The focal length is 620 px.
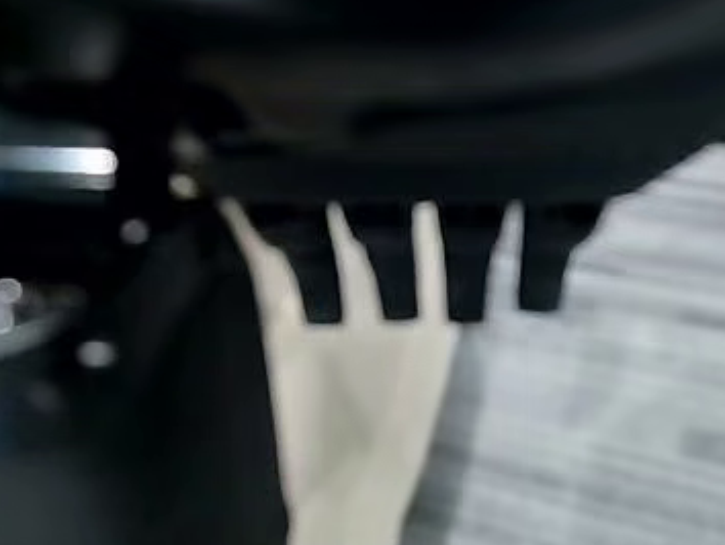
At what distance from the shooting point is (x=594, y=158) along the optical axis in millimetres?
72

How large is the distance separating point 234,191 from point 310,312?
4.7cm

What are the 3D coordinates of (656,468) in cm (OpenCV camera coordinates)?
(28.4, 18.9, 55.2)

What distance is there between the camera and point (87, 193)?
66 millimetres

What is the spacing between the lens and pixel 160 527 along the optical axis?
0.072 meters

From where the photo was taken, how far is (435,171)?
0.248ft

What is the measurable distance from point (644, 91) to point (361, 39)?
28mm

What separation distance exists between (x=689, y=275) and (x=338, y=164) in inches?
25.15

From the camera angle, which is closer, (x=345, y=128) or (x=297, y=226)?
(x=345, y=128)

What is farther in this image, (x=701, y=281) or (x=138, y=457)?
(x=701, y=281)

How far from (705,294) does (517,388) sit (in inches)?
8.68

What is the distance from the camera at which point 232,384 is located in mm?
81

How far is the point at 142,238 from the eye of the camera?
69 millimetres

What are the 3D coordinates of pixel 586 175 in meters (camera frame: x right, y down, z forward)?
(0.028, -0.012, 0.076)

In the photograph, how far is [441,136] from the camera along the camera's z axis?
0.220 feet

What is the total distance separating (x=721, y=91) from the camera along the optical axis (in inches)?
2.32

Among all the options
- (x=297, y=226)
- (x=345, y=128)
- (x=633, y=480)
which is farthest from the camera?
(x=633, y=480)

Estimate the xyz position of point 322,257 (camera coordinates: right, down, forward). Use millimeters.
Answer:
(-7, -3, 113)

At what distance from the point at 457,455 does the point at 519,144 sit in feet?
1.998

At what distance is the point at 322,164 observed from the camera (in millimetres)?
76

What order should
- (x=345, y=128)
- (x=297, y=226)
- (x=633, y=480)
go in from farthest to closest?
1. (x=633, y=480)
2. (x=297, y=226)
3. (x=345, y=128)

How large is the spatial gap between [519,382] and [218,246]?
0.602 metres

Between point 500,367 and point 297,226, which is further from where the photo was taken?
point 500,367
